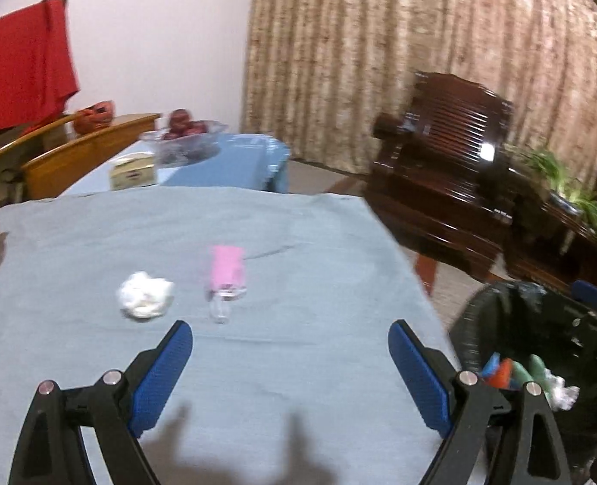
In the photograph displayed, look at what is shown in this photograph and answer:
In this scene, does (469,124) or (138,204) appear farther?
(469,124)

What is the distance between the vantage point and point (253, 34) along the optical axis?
190.9cm

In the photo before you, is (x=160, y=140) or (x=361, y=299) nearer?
(x=361, y=299)

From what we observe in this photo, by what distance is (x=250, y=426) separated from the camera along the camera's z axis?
0.177m

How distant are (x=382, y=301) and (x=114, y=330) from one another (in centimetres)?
31.4

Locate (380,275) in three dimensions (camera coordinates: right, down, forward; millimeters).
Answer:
(108, 43, 336)

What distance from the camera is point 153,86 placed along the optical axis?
1444 millimetres

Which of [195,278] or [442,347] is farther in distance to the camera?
[195,278]

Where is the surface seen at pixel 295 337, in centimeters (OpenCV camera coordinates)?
(-0.3, 9.6, 25.6)

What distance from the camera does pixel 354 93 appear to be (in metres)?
1.845

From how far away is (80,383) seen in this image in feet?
0.555

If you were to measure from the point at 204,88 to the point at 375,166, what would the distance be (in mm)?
1598

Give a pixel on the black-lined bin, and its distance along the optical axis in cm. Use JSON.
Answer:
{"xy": [504, 316], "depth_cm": 30.3}

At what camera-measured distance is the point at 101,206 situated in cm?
44.1

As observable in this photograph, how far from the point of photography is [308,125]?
2.146 metres

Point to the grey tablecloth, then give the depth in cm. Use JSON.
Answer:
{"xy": [311, 273], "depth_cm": 33.8}

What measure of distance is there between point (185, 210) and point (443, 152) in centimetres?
162.5

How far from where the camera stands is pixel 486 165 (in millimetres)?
1333

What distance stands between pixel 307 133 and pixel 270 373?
223.4 centimetres
